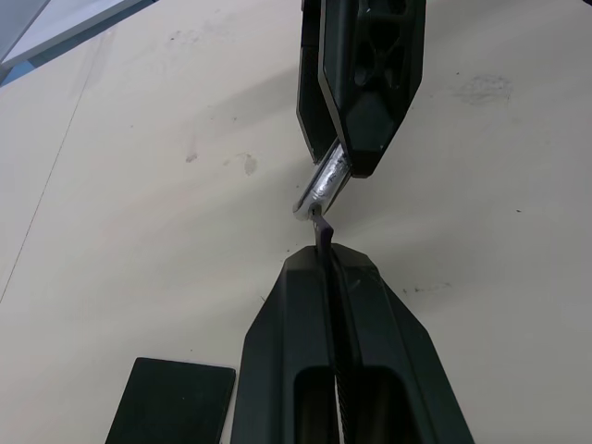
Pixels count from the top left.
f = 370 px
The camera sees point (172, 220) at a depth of two hundred twenty-seven millimetres.
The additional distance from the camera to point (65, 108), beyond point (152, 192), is one hundred sixty-four millimetres.
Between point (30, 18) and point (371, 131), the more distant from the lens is point (30, 18).
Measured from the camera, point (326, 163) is one hundred ten millimetres away.
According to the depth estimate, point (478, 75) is one hundred ninety-eight millimetres from the camera.
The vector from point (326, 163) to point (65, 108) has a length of four hundred twenty-five millimetres.
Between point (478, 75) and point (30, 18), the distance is one thousand one hundred thirty-five millimetres.
